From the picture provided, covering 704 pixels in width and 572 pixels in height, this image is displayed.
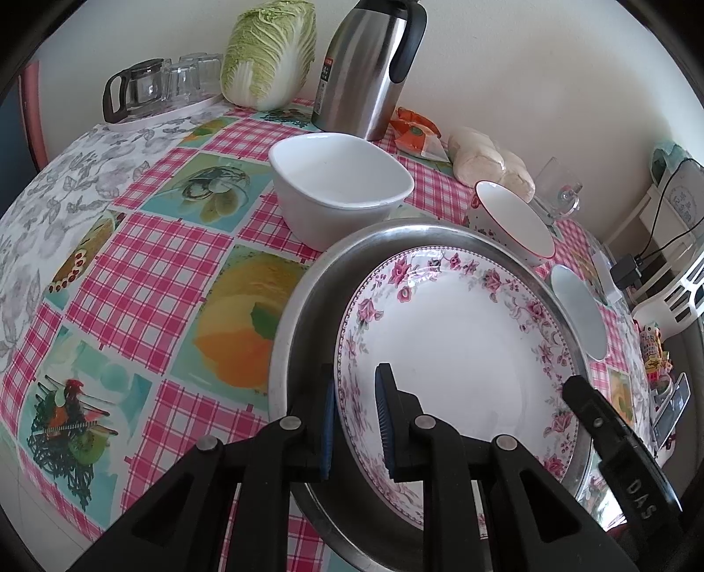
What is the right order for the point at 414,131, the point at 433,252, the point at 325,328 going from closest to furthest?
1. the point at 325,328
2. the point at 433,252
3. the point at 414,131

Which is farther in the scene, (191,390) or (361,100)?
(361,100)

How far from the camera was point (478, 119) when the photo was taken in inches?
16.99

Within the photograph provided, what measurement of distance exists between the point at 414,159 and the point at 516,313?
0.291 metres

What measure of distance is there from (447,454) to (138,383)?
0.178 meters

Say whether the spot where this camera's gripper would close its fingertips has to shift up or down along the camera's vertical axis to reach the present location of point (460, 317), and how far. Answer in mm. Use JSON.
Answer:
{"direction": "up", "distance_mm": 24}

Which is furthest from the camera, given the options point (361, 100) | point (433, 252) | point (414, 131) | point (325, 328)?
point (414, 131)

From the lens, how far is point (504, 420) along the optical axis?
0.146 m

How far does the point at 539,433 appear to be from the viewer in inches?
5.41

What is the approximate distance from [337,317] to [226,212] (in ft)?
0.548

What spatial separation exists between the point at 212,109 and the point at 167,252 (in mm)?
348

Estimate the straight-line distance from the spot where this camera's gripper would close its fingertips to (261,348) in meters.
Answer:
0.069

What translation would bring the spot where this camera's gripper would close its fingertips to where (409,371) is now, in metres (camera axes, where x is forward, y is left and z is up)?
(0.017, -0.034, -0.004)

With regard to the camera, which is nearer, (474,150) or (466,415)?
(466,415)

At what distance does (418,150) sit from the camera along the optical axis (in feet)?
1.153

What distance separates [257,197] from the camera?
239 mm

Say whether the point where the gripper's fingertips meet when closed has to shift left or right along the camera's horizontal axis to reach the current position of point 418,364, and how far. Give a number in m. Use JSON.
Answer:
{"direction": "right", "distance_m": 0.040}

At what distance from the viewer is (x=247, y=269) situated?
0.196 m

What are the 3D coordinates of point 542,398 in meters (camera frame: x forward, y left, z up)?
(0.153, -0.142, -0.071)

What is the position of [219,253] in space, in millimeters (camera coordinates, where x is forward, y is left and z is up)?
(196, 105, 39)

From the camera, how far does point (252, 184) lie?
248 millimetres

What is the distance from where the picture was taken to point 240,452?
67 millimetres

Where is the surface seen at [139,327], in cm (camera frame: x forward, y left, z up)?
(14.8, 15.0, -1.8)

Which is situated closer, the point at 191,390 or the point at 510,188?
the point at 191,390

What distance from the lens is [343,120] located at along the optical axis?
0.336m

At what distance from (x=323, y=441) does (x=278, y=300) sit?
0.132 metres
